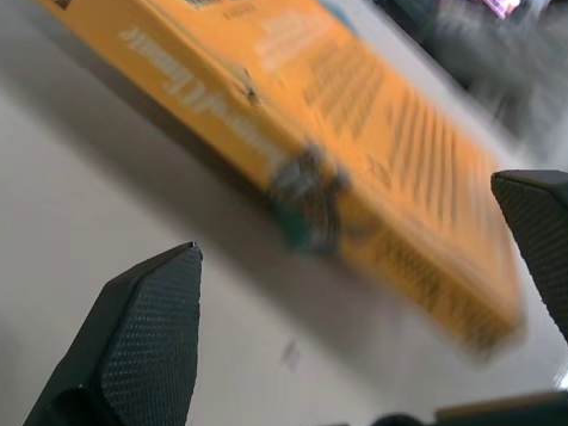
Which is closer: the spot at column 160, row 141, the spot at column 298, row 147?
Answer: The spot at column 298, row 147
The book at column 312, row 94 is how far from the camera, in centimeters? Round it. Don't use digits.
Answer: Nineteen centimetres
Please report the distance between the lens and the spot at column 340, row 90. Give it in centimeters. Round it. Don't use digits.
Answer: Twenty-two centimetres
